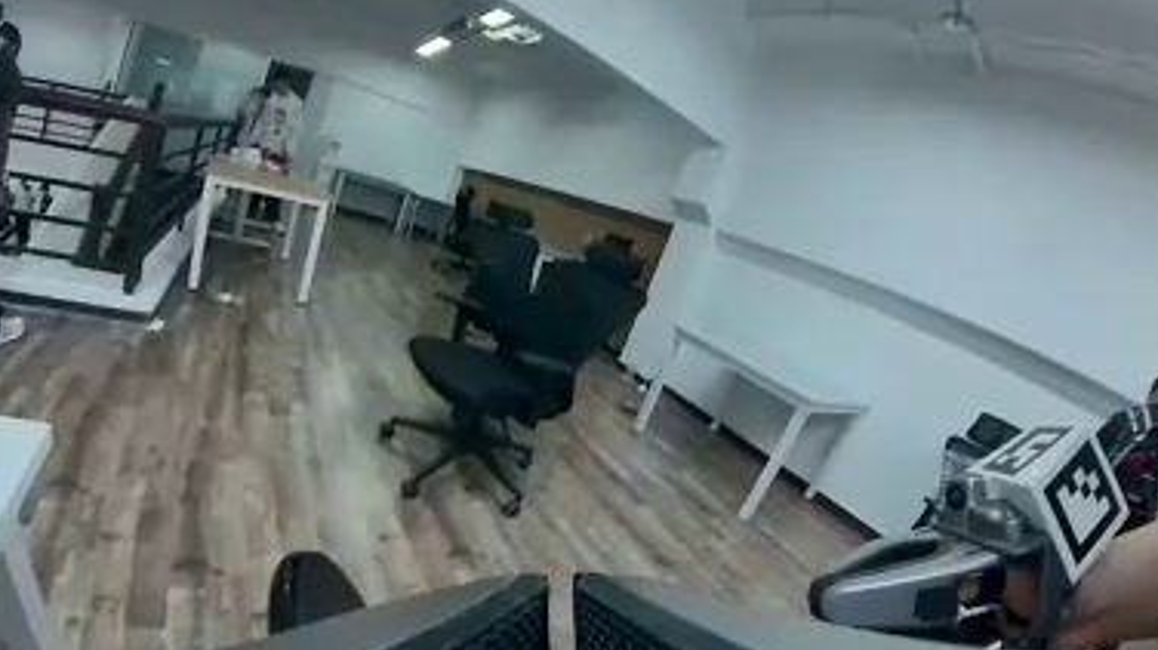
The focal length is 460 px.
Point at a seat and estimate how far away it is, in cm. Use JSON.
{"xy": [552, 331], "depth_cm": 187.1}
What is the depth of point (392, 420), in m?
1.830
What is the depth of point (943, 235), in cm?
224.7
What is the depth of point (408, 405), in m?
2.171
